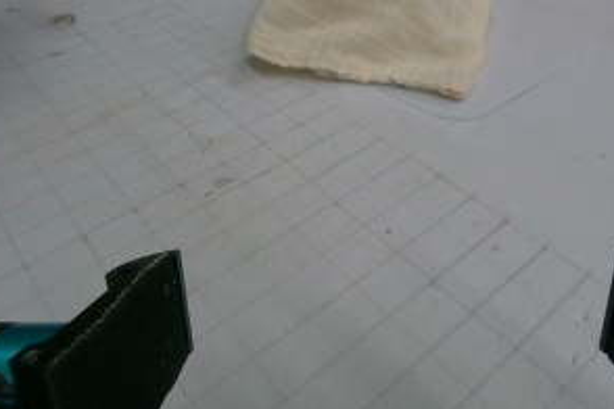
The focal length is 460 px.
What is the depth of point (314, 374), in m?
0.152
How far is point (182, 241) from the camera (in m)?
0.191
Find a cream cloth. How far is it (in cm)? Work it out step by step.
Position in the image: (406, 42)
Opposite edges: (249, 49), (483, 49)
Size in the image = 483 − 249 = 234 px
True size ≈ 14.6 cm
Distance from the camera = focal length × true size ÷ size in the image = 460 × 14.6 ÷ 234 = 28.7 cm
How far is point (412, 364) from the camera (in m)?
0.153
